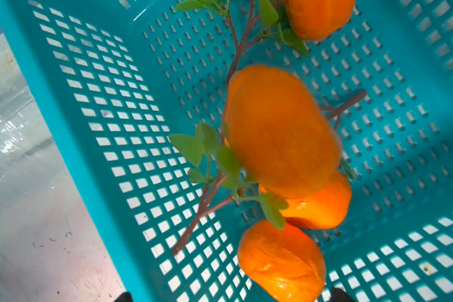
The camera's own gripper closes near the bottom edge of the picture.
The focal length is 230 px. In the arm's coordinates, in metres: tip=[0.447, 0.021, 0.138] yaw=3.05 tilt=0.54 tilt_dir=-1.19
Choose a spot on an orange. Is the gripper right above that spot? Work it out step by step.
Orange: at (280, 257)
Spot straight below the gripper: (248, 252)
Gap right in the image ≈ 0.020 m
Gap up in the image ≈ 0.000 m
Image right, in the arm's axes = (cos(yaw), sin(yaw)) = (cos(3.05), sin(3.05)) = (-0.996, 0.091)
Image up, in the arm's axes = (-sin(yaw), cos(yaw)) = (-0.091, -0.996)
Move = gap right · image right + gap up · image up = 0.020 · (-0.996, 0.091) + 0.000 · (-0.091, -0.996) = (-0.020, 0.002) m
Target = tip + move = (0.447, 0.021) + (-0.020, 0.002) = (0.427, 0.023) m
Distance to move = √((-0.020)² + 0.002²) = 0.02010 m
Lined up (within 0.02 m)? 0.02010 ≥ 0.02, so no
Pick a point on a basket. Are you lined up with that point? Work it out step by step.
Basket: at (439, 256)
Spot straight below the gripper: (248, 252)
Gap right in the image ≈ 0.118 m
Gap up in the image ≈ -0.001 m
Image right, in the arm's axes = (cos(yaw), sin(yaw)) = (cos(3.05), sin(3.05)) = (-0.996, 0.091)
Image up, in the arm's axes = (-sin(yaw), cos(yaw)) = (-0.091, -0.996)
Move = gap right · image right + gap up · image up = 0.118 · (-0.996, 0.091) + (-0.001) · (-0.091, -0.996) = (-0.117, 0.012) m
Target = tip + move = (0.447, 0.021) + (-0.117, 0.012) = (0.330, 0.033) m
Distance to move = √((-0.117)² + 0.012²) = 0.118 m
Lined up (within 0.02 m)? 0.118 ≥ 0.02, so no
